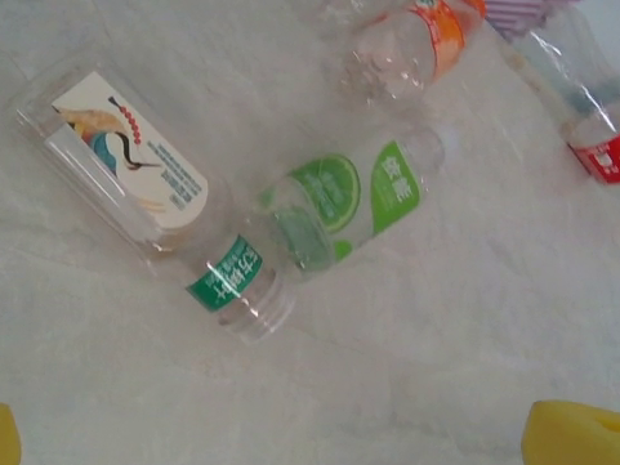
- the white-labelled bottle at (x=125, y=160) camera distance (centimeters): 21.5
- the white-labelled bottle at (x=125, y=160) to pixel (x=257, y=220) straight line (centimeters): 8.2
- depth of pixel (x=499, y=311) (centimeters): 41.1
- pixel (x=257, y=220) distance from viewpoint (centimeters): 27.4
- pixel (x=411, y=365) vs pixel (x=612, y=433) nearer: pixel (x=612, y=433)
- depth reading for pixel (x=491, y=345) (centimeters): 40.1
- estimated depth of pixel (x=328, y=132) (centimeters): 34.9
- measured depth of pixel (x=419, y=360) (centimeters): 36.2
